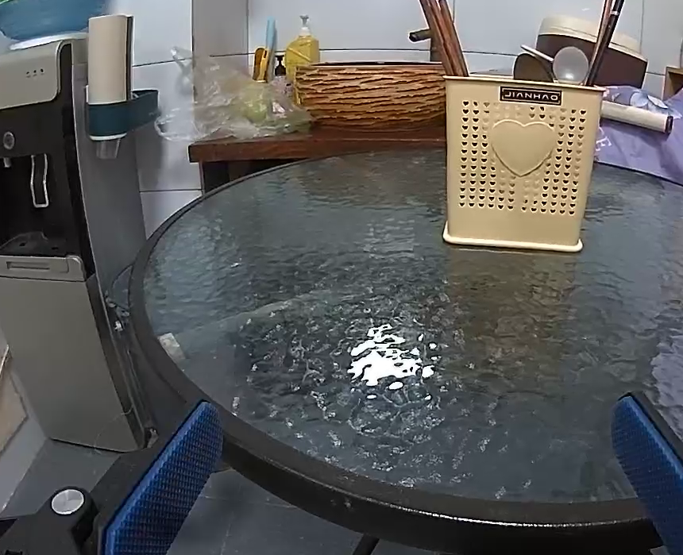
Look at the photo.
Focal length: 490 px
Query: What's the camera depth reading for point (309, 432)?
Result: I'd estimate 0.243 metres.
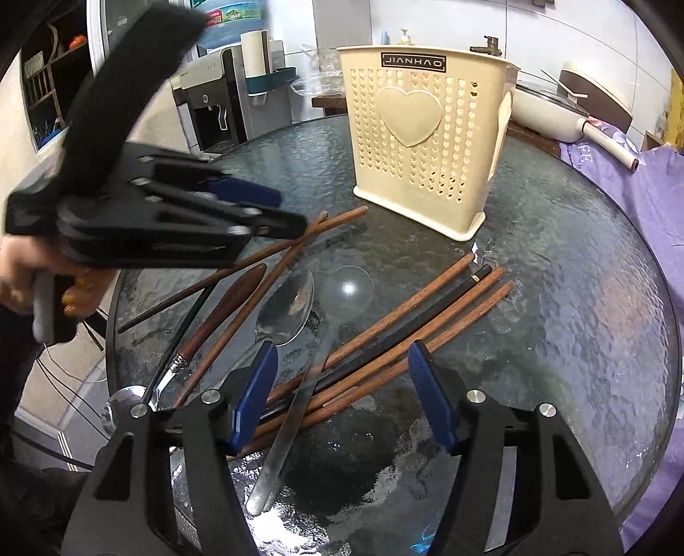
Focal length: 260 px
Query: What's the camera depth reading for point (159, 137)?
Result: I'd estimate 0.751 metres.
